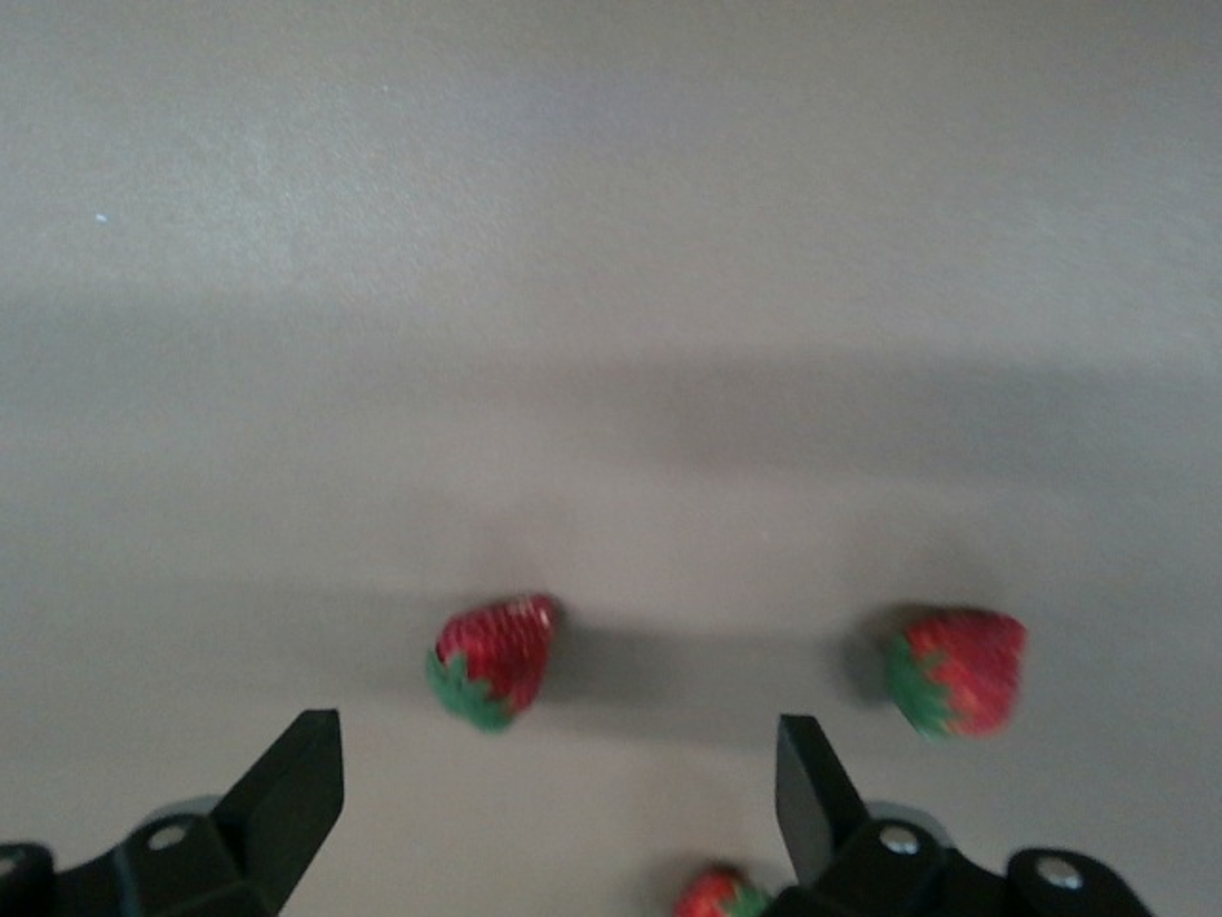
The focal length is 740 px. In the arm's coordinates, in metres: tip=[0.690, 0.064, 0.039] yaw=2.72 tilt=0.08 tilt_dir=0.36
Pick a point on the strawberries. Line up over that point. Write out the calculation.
Strawberries: pixel (497, 658)
Spot straight below the gripper: (585, 647)
Offset right in the image ≈ -0.019 m
Offset up in the image ≈ 0.007 m
Image right, in the arm's axes = (cos(yaw), sin(yaw)) = (cos(2.72), sin(2.72)) = (-0.912, 0.409)
Image up, in the arm's axes = (-sin(yaw), cos(yaw)) = (-0.409, -0.912)
Move = offset right * image right + offset up * image up = -0.019 * (-0.912, 0.409) + 0.007 * (-0.409, -0.912) = (0.014, -0.014) m
New position = tip + move = (0.690, 0.064) + (0.014, -0.014) = (0.704, 0.050) m
Length of the move = sqrt(0.014^2 + (-0.014)^2) = 0.01980 m
Lined up already (within 0.02 m)? 0.01980 < 0.02, so yes
